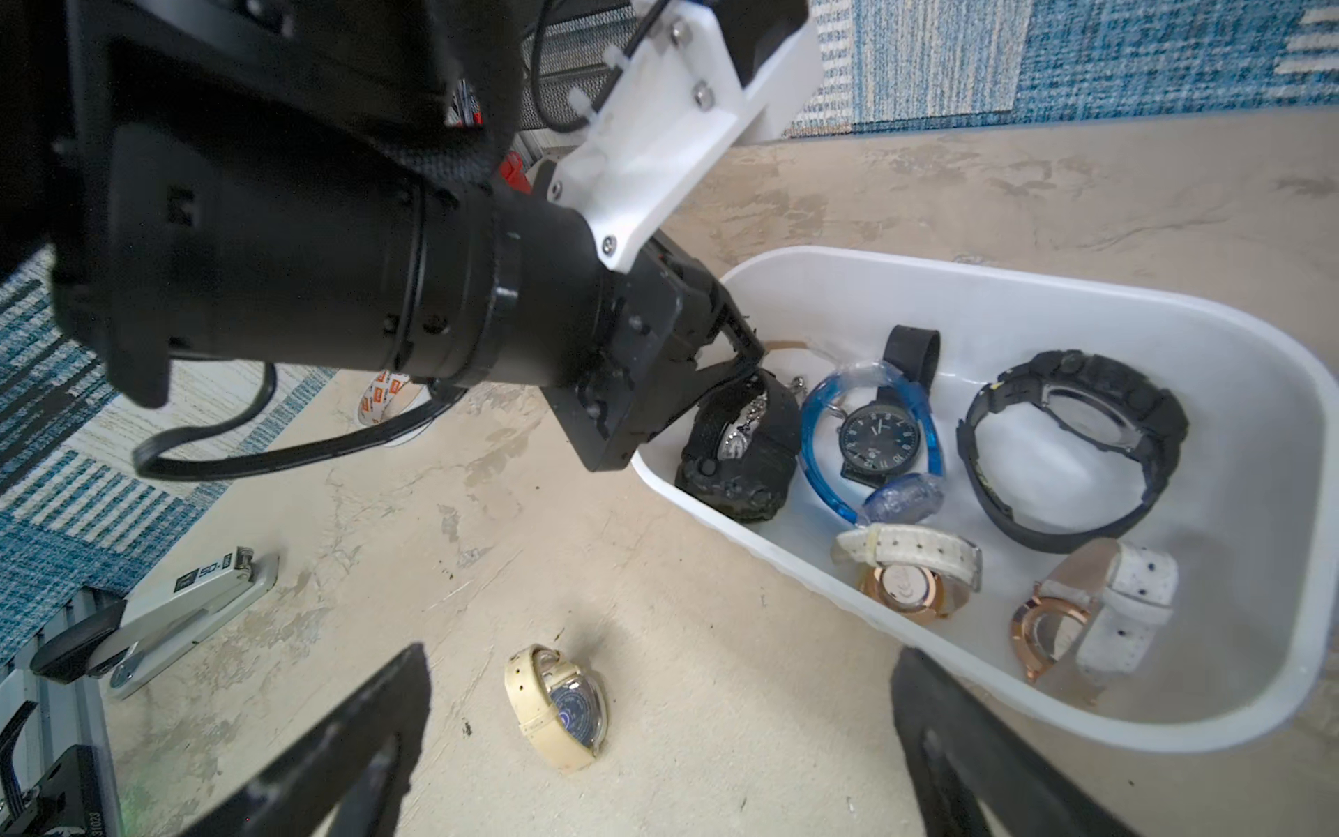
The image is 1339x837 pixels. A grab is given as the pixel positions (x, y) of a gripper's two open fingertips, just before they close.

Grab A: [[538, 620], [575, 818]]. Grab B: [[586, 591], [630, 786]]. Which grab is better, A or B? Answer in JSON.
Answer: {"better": "A", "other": "misses"}

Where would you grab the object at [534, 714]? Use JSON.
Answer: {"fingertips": [[509, 725], [604, 678]]}

